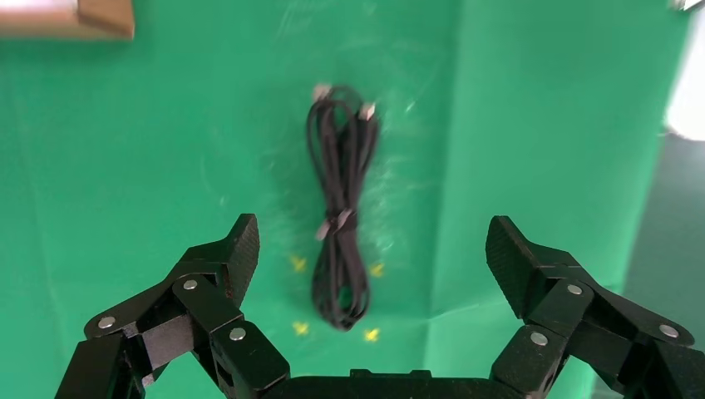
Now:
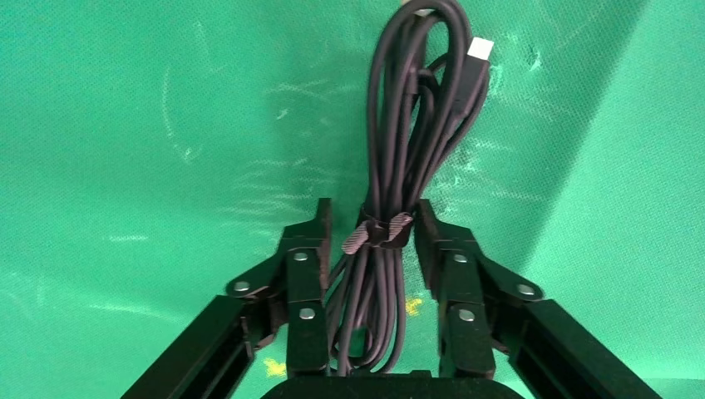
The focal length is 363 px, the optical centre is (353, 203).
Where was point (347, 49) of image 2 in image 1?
[299, 121]
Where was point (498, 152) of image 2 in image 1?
[401, 160]
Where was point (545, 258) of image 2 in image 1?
[452, 220]
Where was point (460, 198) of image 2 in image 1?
[386, 191]
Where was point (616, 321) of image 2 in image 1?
hidden
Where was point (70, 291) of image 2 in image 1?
hidden
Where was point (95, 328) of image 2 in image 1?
hidden
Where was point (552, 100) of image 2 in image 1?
[425, 124]
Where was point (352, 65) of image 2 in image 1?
[304, 128]
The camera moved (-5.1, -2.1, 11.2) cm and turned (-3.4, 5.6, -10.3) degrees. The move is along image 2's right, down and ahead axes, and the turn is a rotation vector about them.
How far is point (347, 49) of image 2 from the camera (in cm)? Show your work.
Match in image 1: (299, 121)
Lens distortion: small
With the camera's turn undone = (299, 121) rotated by (3.4, -5.6, 10.3) degrees = (279, 85)
Disparity in x = 279 − 347 = -68 px
Pixels from centre = 279 − 353 = -74 px
Depth = (focal length × move right − pixels from centre × move ahead) ÷ disparity = (363 × (-5.1) − (-74) × 11.2) ÷ (-68) = (-1851.3 − (-828.8)) ÷ (-68) = -1022.5 ÷ (-68) = 15.0 cm
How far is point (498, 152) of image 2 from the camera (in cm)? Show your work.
Match in image 1: (401, 160)
Lens distortion: small
With the camera's turn undone = (401, 160) rotated by (3.4, -5.6, 10.3) degrees = (374, 145)
Disparity in x = 374 − 498 = -124 px
Pixels from centre = 374 − 353 = 21 px
Depth = (focal length × move right − pixels from centre × move ahead) ÷ disparity = (363 × (-5.1) − 21 × 11.2) ÷ (-124) = (-1851.3 − 235.2) ÷ (-124) = -2086.5 ÷ (-124) = 16.8 cm
